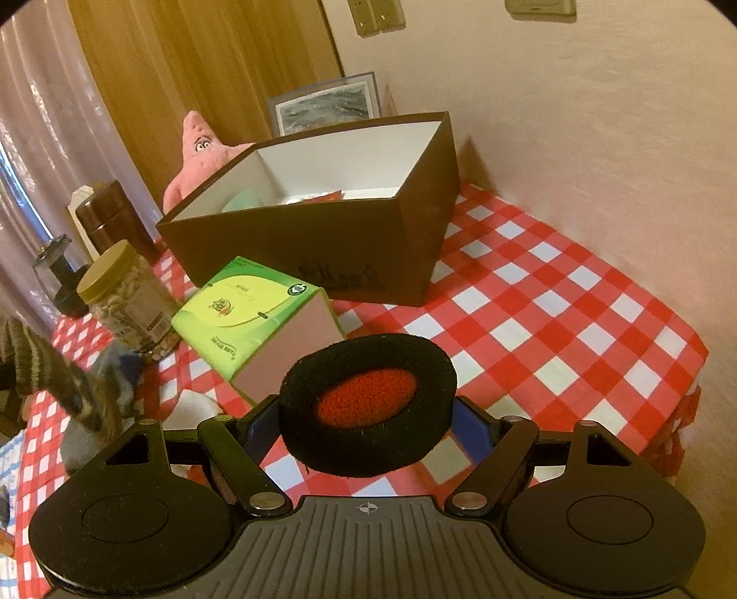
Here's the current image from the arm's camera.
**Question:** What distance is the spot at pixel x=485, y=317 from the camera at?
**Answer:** Looks like 30 cm.

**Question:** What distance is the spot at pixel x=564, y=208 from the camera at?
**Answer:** Looks like 33 cm.

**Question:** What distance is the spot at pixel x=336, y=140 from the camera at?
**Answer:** Looks like 47 cm.

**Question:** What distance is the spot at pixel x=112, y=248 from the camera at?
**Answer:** Looks like 35 cm.

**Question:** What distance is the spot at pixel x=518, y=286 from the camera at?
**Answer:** Looks like 31 cm.

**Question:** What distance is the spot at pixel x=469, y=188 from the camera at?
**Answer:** Looks like 46 cm.

